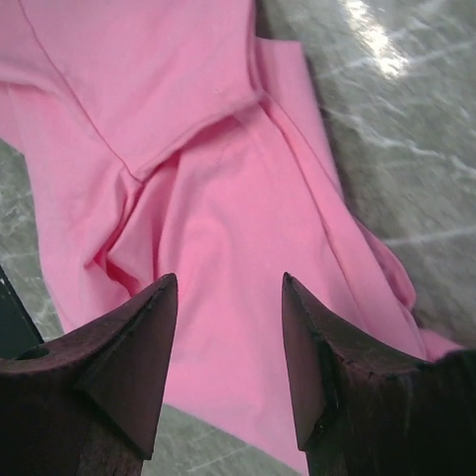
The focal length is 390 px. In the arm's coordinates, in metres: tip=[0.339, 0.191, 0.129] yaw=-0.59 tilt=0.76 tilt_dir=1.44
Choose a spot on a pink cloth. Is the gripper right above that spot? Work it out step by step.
Pink cloth: at (167, 129)
Spot straight below the gripper: (289, 241)
Error right in the image ≈ -0.075 m
Error up in the image ≈ 0.063 m
Image right, in the arm's axes = (cos(yaw), sin(yaw)) = (cos(-0.59), sin(-0.59)) = (0.831, -0.556)
Image up, in the arm's axes = (-sin(yaw), cos(yaw)) = (0.556, 0.831)
Move = error right × image right + error up × image up = -0.075 × (0.831, -0.556) + 0.063 × (0.556, 0.831) = (-0.027, 0.094) m
Target = tip + move = (0.339, 0.191) + (-0.027, 0.094) = (0.312, 0.285) m
Length of the move = √((-0.027)² + 0.094²) = 0.098 m
Lined up (within 0.02 m)? 0.098 ≥ 0.02, so no
